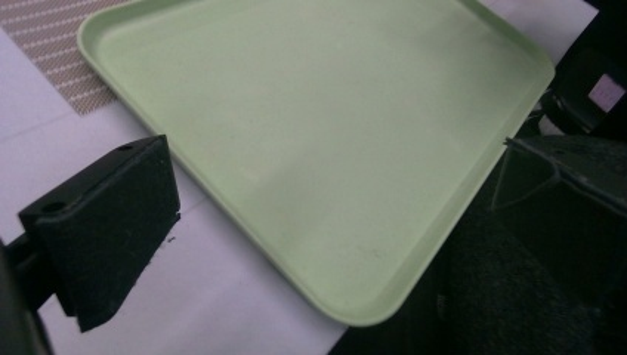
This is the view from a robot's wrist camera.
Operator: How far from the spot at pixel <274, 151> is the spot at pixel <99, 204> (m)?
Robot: 0.153
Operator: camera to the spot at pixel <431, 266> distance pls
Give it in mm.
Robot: 261
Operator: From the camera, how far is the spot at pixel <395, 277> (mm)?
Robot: 190
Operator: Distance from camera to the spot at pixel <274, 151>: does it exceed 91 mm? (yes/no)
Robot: yes
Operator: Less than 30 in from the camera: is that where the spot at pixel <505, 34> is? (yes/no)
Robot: yes
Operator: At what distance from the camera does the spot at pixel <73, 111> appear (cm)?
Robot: 18.9
